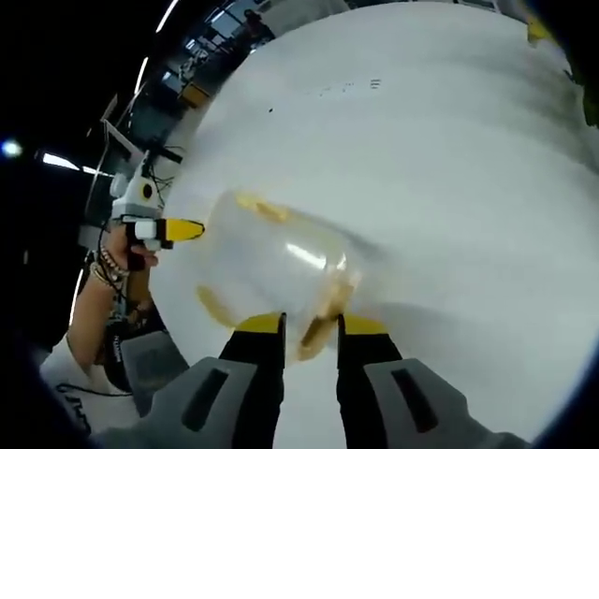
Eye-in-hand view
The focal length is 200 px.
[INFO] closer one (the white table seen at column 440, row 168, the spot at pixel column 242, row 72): The white table seen at column 440, row 168.
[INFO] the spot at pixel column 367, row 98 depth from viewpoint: 22.5 centimetres.
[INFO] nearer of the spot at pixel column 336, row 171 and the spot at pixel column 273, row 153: The spot at pixel column 336, row 171.
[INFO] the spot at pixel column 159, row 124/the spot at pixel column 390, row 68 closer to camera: The spot at pixel column 390, row 68.
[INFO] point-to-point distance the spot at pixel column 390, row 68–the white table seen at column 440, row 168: 20.1 centimetres.
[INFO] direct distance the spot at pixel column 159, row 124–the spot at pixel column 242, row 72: 545.1 centimetres.
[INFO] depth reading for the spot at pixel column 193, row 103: 377.1 centimetres.
